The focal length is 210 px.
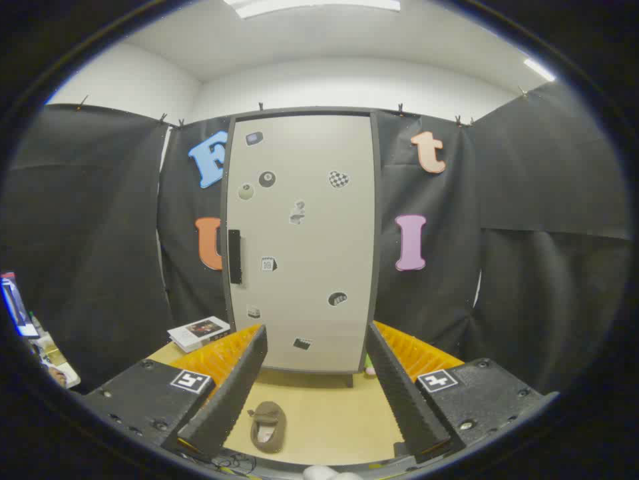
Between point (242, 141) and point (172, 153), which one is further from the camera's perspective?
point (172, 153)

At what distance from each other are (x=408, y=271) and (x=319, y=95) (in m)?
1.250

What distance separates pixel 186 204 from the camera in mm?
1006

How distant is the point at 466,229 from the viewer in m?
0.916

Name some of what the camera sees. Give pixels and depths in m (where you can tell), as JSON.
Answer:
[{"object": "brown slipper", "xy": [267, 425]}, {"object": "shut shoe cabinet door", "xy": [305, 240], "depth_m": 0.434}]

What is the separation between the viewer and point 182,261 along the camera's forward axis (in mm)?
1019

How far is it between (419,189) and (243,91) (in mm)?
1305

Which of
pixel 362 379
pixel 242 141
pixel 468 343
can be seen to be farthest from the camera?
pixel 468 343

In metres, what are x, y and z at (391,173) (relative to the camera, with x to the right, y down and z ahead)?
(0.362, -0.382, 0.979)

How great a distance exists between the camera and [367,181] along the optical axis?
0.421 meters

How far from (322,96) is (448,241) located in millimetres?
1182

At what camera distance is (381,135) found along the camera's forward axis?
0.968 metres

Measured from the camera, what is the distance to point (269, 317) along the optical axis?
1.481ft

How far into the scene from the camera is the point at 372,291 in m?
0.436

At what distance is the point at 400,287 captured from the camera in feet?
3.343

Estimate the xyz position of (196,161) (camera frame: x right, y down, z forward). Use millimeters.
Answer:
(-690, -514, 992)

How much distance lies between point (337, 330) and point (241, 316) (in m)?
0.228

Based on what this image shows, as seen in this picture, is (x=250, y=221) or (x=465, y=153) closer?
(x=250, y=221)
